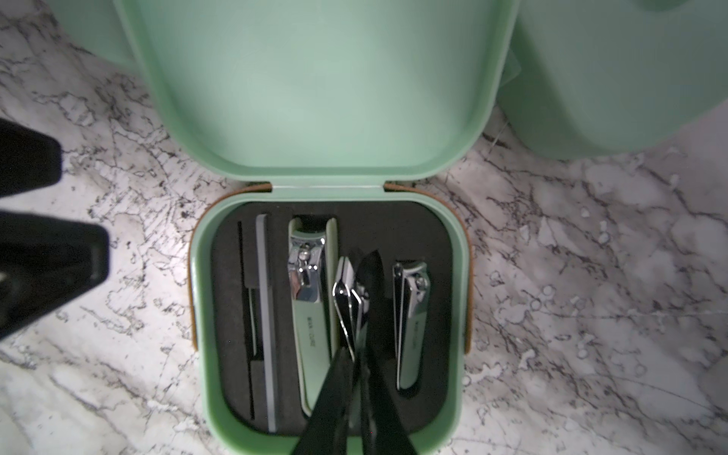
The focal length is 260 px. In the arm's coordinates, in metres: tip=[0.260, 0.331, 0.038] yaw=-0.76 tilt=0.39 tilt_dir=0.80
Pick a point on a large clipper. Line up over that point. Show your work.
Large clipper: at (310, 307)
Spot straight below the gripper: (357, 366)
Error right in the image ~ -0.019 m
Error up in the image ~ 0.018 m
Image right, in the arm's axes = (cos(yaw), sin(yaw)) = (cos(-0.76), sin(-0.76)) = (0.725, -0.689)
Image up, in the arm's axes = (-sin(yaw), cos(yaw)) = (0.689, 0.725)
Move = error right * image right + error up * image up = -0.019 * (0.725, -0.689) + 0.018 * (0.689, 0.725) = (-0.001, 0.026) m
Target = tip + move = (0.260, 0.331) + (-0.001, 0.026) = (0.259, 0.357) m
Length of the move = sqrt((-0.001)**2 + 0.026**2) = 0.026 m
Already lined up (within 0.02 m)? 0.026 >= 0.02, so no
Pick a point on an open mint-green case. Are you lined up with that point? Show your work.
Open mint-green case: at (459, 314)
Spot straight below the gripper: (357, 366)
Error right in the image ~ 0.041 m
Error up in the image ~ 0.015 m
Image right, in the arm's axes = (cos(yaw), sin(yaw)) = (cos(-0.76), sin(-0.76)) = (0.725, -0.689)
Image up, in the arm's axes = (-sin(yaw), cos(yaw)) = (0.689, 0.725)
Move = error right * image right + error up * image up = 0.041 * (0.725, -0.689) + 0.015 * (0.689, 0.725) = (0.040, -0.017) m
Target = tip + move = (0.260, 0.331) + (0.040, -0.017) = (0.300, 0.314) m
Length of the move = sqrt(0.040**2 + (-0.017)**2) = 0.043 m
Lined up (within 0.02 m)? 0.043 >= 0.02, so no
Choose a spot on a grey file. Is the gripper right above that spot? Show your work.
Grey file: at (266, 314)
Spot straight below the gripper: (357, 366)
Error right in the image ~ -0.038 m
Error up in the image ~ 0.012 m
Image right, in the arm's axes = (cos(yaw), sin(yaw)) = (cos(-0.76), sin(-0.76)) = (0.725, -0.689)
Image up, in the arm's axes = (-sin(yaw), cos(yaw)) = (0.689, 0.725)
Move = error right * image right + error up * image up = -0.038 * (0.725, -0.689) + 0.012 * (0.689, 0.725) = (-0.019, 0.035) m
Target = tip + move = (0.260, 0.331) + (-0.019, 0.035) = (0.241, 0.366) m
Length of the move = sqrt((-0.019)**2 + 0.035**2) = 0.040 m
Lined up (within 0.02 m)? 0.040 >= 0.02, so no
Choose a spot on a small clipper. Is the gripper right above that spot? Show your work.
Small clipper: at (409, 314)
Spot straight below the gripper: (357, 366)
Error right in the image ~ 0.020 m
Error up in the image ~ 0.016 m
Image right, in the arm's axes = (cos(yaw), sin(yaw)) = (cos(-0.76), sin(-0.76)) = (0.725, -0.689)
Image up, in the arm's axes = (-sin(yaw), cos(yaw)) = (0.689, 0.725)
Move = error right * image right + error up * image up = 0.020 * (0.725, -0.689) + 0.016 * (0.689, 0.725) = (0.026, -0.002) m
Target = tip + move = (0.260, 0.331) + (0.026, -0.002) = (0.286, 0.329) m
Length of the move = sqrt(0.026**2 + (-0.002)**2) = 0.026 m
Lined up (within 0.02 m)? 0.026 >= 0.02, so no
